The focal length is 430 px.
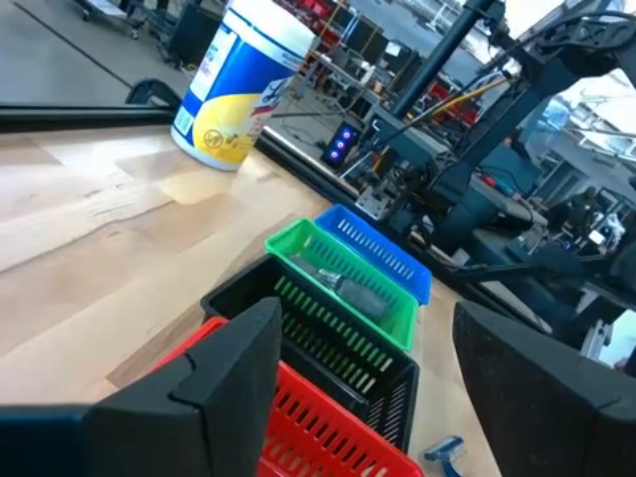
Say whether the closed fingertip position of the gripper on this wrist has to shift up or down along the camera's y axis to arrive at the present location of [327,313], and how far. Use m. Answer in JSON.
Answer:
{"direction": "down", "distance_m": 0.044}

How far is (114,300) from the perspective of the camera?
12.54 inches

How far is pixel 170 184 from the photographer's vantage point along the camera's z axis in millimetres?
504

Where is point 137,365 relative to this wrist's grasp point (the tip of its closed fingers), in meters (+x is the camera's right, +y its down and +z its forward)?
(-0.133, 0.064, 0.176)

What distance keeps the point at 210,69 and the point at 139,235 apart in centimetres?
28.5

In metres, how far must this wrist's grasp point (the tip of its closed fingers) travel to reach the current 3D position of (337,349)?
0.278

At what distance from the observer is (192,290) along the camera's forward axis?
1.239 ft

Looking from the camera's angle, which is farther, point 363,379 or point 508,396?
point 363,379

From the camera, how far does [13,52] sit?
238.5cm

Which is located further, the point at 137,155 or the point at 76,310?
the point at 137,155

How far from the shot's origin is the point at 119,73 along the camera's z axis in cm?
295.9

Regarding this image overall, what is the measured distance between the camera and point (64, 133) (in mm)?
464

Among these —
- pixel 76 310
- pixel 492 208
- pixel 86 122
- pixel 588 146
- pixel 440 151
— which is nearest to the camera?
pixel 76 310

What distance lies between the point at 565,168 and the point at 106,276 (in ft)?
13.134

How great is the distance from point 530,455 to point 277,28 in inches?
22.35

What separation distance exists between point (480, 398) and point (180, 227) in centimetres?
40.2

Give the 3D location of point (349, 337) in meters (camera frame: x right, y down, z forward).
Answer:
(0.027, 0.086, 0.370)

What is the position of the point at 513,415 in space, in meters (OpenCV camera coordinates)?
(0.036, 0.033, 0.077)

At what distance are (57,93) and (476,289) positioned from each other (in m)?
2.413

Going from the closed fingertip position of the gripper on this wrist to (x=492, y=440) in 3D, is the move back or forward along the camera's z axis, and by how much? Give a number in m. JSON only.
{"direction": "back", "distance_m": 0.023}

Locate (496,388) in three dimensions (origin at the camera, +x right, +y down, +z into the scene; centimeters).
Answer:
(3.5, 3.0, 8.4)

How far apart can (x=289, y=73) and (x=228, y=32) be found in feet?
0.304

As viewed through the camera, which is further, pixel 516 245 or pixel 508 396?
pixel 516 245

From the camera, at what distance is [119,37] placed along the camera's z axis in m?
3.527

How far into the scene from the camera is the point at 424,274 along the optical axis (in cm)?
54.1

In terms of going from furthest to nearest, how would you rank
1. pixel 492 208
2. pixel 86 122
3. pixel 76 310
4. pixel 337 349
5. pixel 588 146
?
pixel 588 146, pixel 492 208, pixel 86 122, pixel 337 349, pixel 76 310

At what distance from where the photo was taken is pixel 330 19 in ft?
13.525
